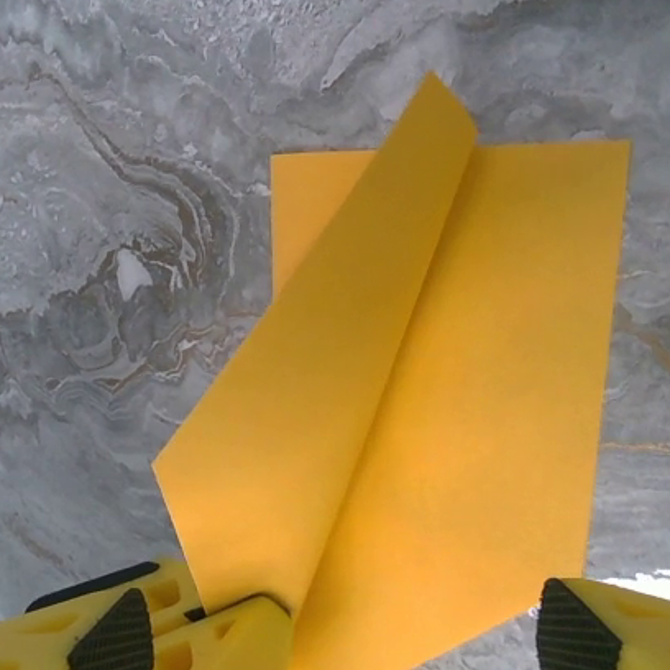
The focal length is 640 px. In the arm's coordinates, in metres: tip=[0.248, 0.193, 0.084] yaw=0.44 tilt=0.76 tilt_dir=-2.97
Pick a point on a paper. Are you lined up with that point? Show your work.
Paper: at (450, 439)
Where the gripper would land if it went straight down: (552, 468)
Offset right in the picture ≈ -0.025 m
Offset up in the picture ≈ 0.002 m
Picture right, in the arm's axes = (cos(yaw), sin(yaw)) = (cos(0.44), sin(0.44)) = (0.905, 0.426)
Picture up, in the arm's axes = (-sin(yaw), cos(yaw)) = (-0.426, 0.905)
Move = offset right * picture right + offset up * picture up = -0.025 * (0.905, 0.426) + 0.002 * (-0.426, 0.905) = (-0.023, -0.009) m
Goal = tip + move = (0.248, 0.193) + (-0.023, -0.009) = (0.225, 0.184) m
Distance to move = sqrt((-0.023)^2 + (-0.009)^2) = 0.025 m
Lined up (within 0.02 m)? 0.025 >= 0.02, so no
